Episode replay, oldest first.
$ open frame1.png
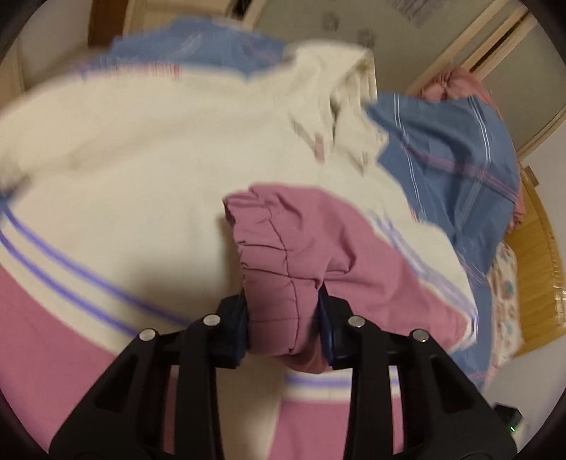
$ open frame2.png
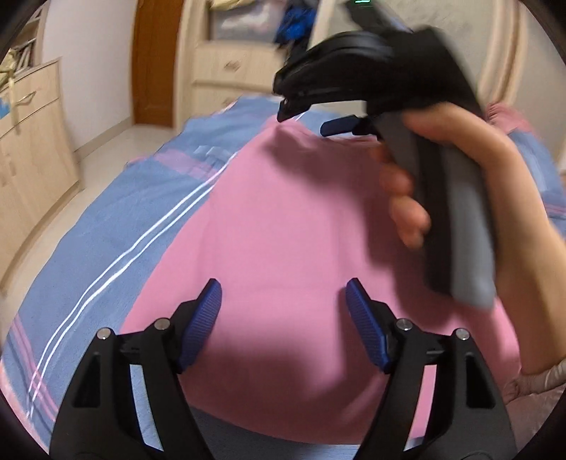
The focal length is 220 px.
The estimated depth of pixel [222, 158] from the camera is 11.0 in.
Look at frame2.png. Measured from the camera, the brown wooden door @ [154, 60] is 42.2 in away.
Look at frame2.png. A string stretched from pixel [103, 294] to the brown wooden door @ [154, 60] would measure 71.3 in.
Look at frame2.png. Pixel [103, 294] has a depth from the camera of 5.1 in.
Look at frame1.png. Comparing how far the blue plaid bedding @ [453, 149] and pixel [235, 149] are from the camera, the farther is the blue plaid bedding @ [453, 149].
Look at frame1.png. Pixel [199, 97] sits 8.1 in from the camera.
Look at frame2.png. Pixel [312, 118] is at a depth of 20.8 in.
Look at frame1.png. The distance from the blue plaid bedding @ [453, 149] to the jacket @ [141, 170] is 28.3 in.
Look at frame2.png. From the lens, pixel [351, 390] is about 3.3 in away.
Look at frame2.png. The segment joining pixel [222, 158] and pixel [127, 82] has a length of 73.3 in.
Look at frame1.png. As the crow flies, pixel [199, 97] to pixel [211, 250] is 7.0 in.
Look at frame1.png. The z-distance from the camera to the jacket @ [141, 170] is 6.1 in.
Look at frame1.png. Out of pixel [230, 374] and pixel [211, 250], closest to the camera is pixel [230, 374].
